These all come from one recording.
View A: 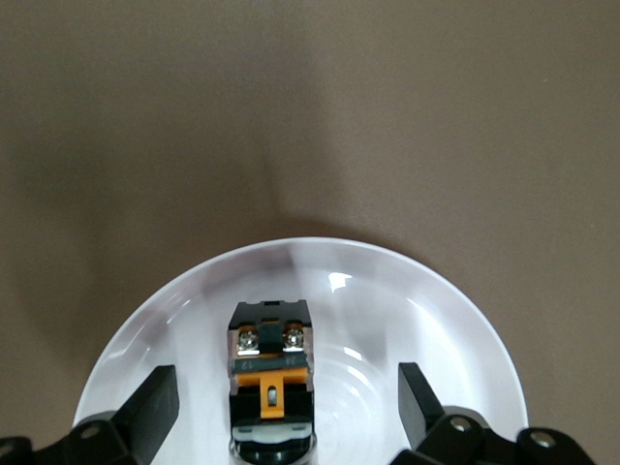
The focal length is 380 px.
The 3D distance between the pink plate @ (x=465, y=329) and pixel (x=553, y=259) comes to 5.5 cm.
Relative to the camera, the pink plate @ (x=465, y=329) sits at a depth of 15.8 cm.
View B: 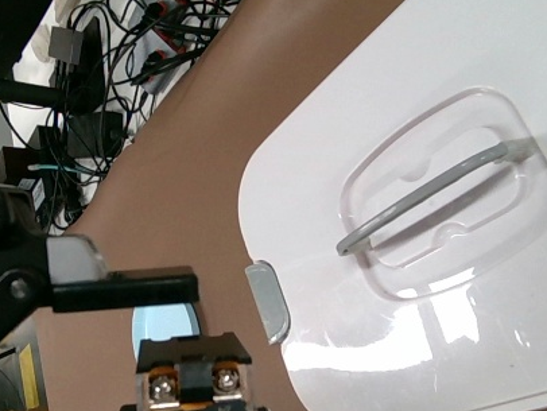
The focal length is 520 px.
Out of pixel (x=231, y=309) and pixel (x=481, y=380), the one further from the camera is pixel (x=231, y=309).
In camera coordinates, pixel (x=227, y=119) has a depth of 69.5 cm.
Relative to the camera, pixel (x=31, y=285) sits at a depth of 13.9 cm.
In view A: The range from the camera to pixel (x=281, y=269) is 14.8 cm.
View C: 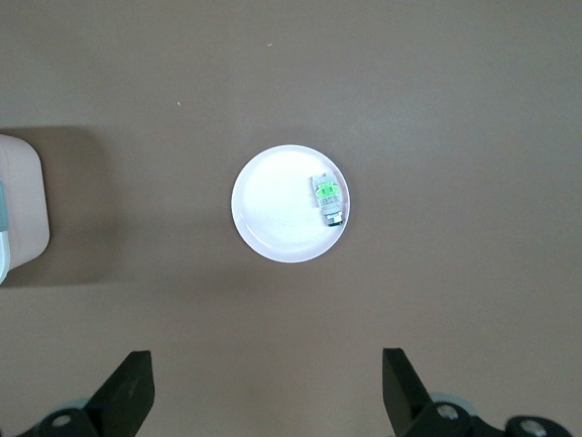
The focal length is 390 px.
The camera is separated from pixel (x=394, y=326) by 64.9 cm.
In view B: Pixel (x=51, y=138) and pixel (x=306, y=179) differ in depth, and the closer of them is pixel (x=306, y=179).
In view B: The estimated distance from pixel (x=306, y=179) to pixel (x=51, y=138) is 86.8 cm.
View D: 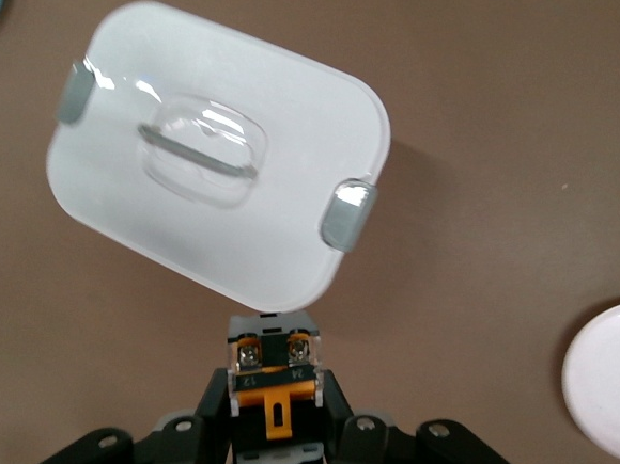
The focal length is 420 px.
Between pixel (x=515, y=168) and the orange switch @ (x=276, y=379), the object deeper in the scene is pixel (x=515, y=168).
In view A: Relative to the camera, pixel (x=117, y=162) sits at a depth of 14.9 cm.
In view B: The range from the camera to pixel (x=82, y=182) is 102.7 cm.
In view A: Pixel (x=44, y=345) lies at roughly 15.2 cm from the camera.
